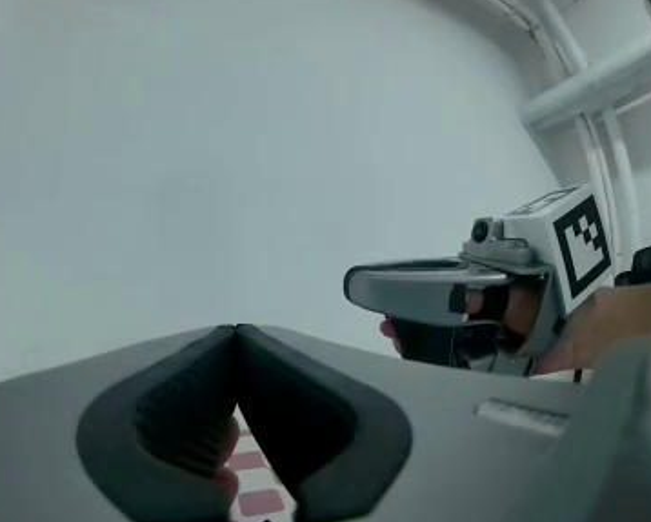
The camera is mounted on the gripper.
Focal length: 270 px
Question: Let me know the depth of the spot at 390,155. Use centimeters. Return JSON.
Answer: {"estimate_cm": 94.6}

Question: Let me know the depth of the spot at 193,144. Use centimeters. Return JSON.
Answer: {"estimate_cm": 65.1}

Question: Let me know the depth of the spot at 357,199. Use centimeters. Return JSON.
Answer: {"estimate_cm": 88.8}

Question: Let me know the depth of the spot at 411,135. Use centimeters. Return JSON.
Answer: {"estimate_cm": 99.3}

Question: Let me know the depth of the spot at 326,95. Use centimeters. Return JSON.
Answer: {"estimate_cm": 83.2}

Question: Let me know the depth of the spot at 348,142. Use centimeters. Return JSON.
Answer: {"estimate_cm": 87.0}

